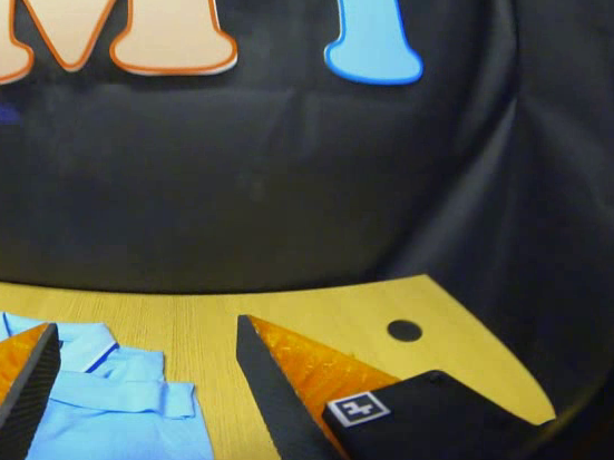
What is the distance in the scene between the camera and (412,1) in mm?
465

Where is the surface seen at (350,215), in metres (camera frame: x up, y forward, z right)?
(0.022, 0.539, 0.066)

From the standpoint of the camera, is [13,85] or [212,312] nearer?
[13,85]

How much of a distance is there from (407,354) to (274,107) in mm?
395

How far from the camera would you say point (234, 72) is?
371 millimetres

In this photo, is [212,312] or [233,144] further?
[212,312]

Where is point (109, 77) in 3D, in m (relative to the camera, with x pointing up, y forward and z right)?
(0.188, 0.306, -0.202)

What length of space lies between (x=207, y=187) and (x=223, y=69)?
0.534 feet

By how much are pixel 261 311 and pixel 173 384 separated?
0.179 metres

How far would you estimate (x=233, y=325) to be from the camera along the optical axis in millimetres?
441

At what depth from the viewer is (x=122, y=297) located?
0.434 meters

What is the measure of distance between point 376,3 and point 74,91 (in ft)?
1.476

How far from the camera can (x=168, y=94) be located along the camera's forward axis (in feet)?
1.135

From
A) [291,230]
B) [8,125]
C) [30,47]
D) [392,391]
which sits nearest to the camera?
[392,391]

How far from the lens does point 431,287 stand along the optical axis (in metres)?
0.601

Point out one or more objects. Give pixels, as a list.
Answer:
- shirt [110, 454]

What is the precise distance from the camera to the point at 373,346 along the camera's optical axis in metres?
0.448

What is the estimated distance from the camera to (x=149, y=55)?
1.038ft
